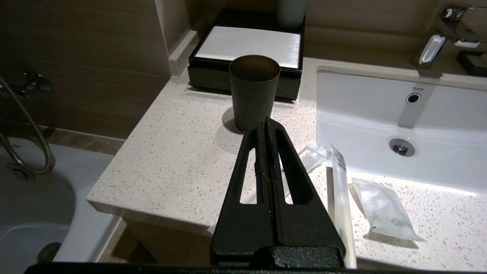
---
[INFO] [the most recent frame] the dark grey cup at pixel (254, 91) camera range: 35.0 cm.
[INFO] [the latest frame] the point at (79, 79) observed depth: 60.6 cm.
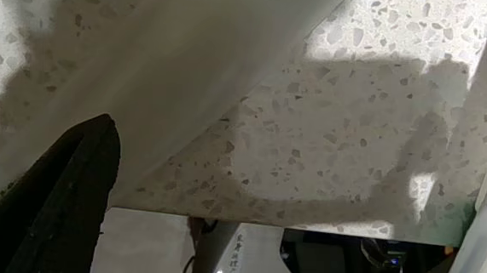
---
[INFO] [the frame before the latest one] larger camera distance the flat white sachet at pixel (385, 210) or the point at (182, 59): The point at (182, 59).
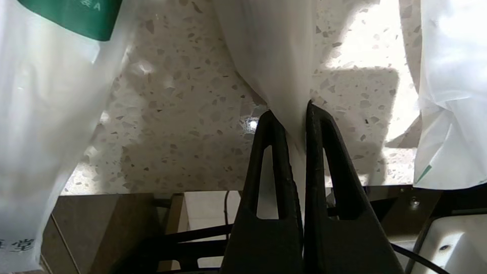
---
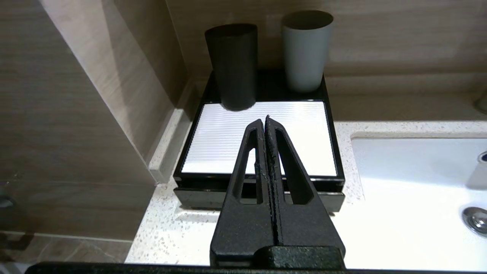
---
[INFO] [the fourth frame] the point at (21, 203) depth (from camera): 51.7 cm.
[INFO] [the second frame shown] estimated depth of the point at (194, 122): 15.4 cm.
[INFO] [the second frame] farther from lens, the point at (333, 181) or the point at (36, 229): The point at (333, 181).
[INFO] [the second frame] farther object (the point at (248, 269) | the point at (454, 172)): The point at (248, 269).
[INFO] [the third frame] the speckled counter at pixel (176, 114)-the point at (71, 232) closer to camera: The speckled counter at pixel (176, 114).
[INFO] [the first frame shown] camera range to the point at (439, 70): 56.8 cm.
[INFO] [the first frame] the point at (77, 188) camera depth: 61.9 cm.
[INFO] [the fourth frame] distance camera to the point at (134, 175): 38.2 cm.
